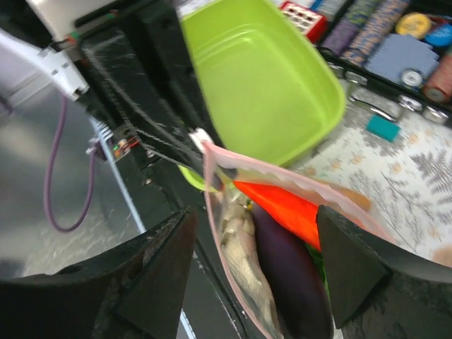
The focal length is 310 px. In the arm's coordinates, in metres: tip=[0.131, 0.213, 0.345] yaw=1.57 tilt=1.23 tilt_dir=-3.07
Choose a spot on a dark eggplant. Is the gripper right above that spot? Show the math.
Dark eggplant: at (287, 264)
Spot straight below the gripper: (286, 239)
Offset right in the picture ≈ -0.001 m
Offset up in the picture ≈ -0.020 m
Picture right, in the arm's axes = (cos(yaw), sin(yaw)) = (cos(1.57), sin(1.57)) = (0.001, 1.000)
Picture up, in the arm's axes = (-sin(yaw), cos(yaw)) = (-1.000, 0.001)
Move = offset right × picture right + offset up × picture up = -0.001 × (0.001, 1.000) + (-0.020) × (-1.000, 0.001) = (0.020, -0.001) m
Goal = tip + move = (0.131, 0.213) + (0.020, -0.001) = (0.151, 0.212) m
Length of the move = √(0.020² + (-0.001)²) = 0.02002 m
Lined up (within 0.02 m)? 0.02002 ≥ 0.02, so no
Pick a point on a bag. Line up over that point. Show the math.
Bag: at (278, 188)
Spot straight below the gripper: (286, 239)
Offset right in the picture ≈ -0.001 m
Offset up in the picture ≈ 0.034 m
Picture right, in the arm's axes = (cos(yaw), sin(yaw)) = (cos(1.57), sin(1.57)) = (0.001, 1.000)
Picture up, in the arm's axes = (-sin(yaw), cos(yaw)) = (-1.000, 0.001)
Move = offset right × picture right + offset up × picture up = -0.001 × (0.001, 1.000) + 0.034 × (-1.000, 0.001) = (-0.034, -0.001) m
Goal = tip + move = (0.131, 0.213) + (-0.034, -0.001) = (0.097, 0.212) m
Length of the move = √((-0.034)² + (-0.001)²) = 0.034 m
Lined up to begin with (within 0.02 m)? 0.034 ≥ 0.02, so no
